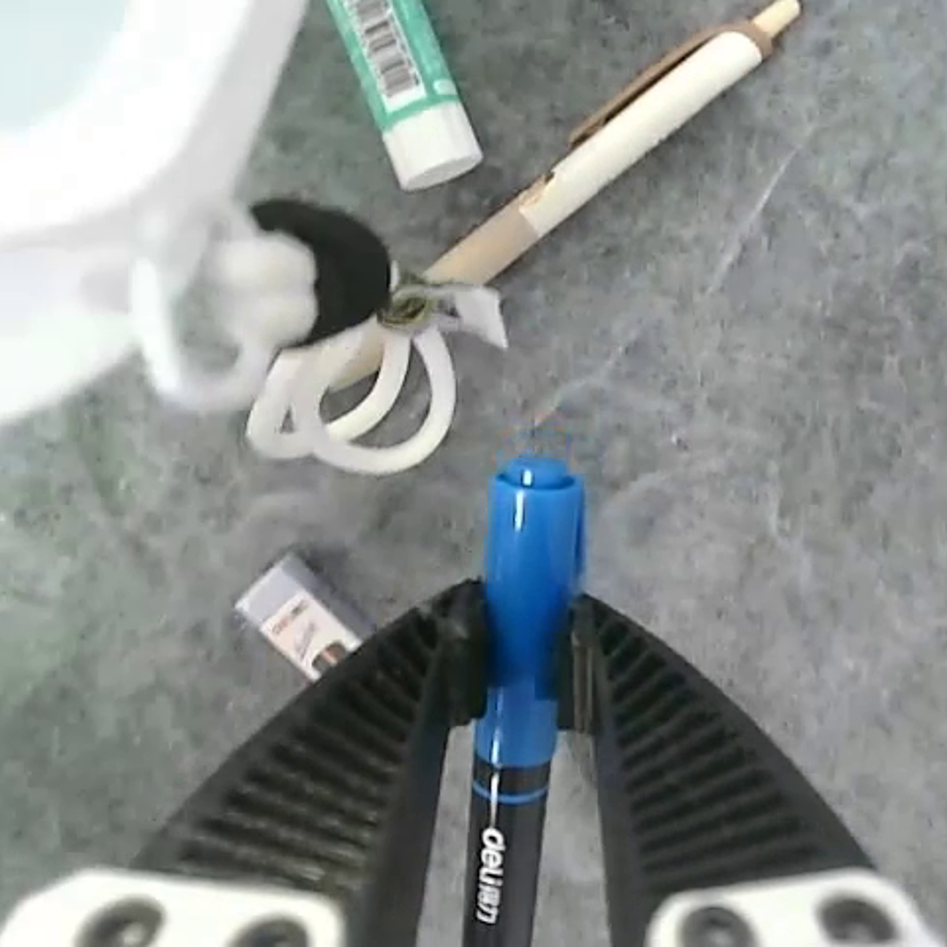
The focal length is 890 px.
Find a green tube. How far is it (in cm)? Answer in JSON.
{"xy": [397, 81], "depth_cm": 19.7}
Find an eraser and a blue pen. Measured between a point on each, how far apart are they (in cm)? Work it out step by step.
Eraser: at (302, 612), depth ≈ 22.4 cm
Blue pen: at (531, 525), depth ≈ 12.7 cm
Offset in the image plane ≈ 6.9 cm
Depth offset = 22.4 - 12.7 = 9.7 cm
Total distance = √(offset in the image plane² + depth offset²) = √(6.9² + 9.7²) = 11.9 cm
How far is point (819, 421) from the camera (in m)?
0.224
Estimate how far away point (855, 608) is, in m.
0.235
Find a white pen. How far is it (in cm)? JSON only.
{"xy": [618, 146], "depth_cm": 20.2}
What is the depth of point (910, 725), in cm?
24.2
